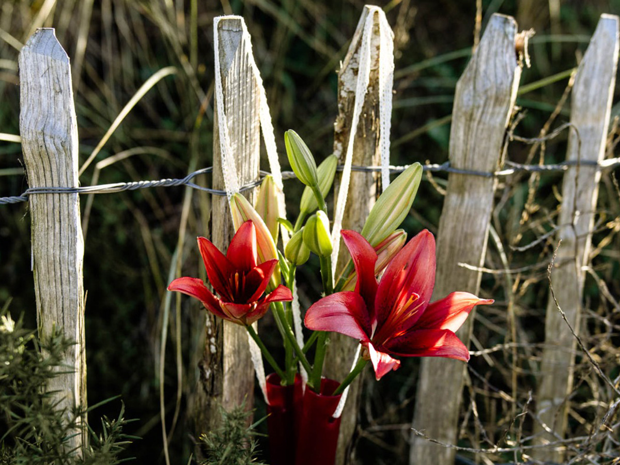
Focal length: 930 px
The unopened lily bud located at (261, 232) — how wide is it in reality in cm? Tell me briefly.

That'd be about 2.8 cm.

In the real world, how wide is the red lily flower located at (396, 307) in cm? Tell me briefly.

Somewhere near 14.5 cm.

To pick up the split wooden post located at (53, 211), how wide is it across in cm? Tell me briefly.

Somewhere near 4.1 cm.

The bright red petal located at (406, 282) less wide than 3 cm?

No.

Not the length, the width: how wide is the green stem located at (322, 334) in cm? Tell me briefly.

About 0.7 cm across.

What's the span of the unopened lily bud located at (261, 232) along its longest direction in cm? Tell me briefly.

Somewhere around 8.6 cm.

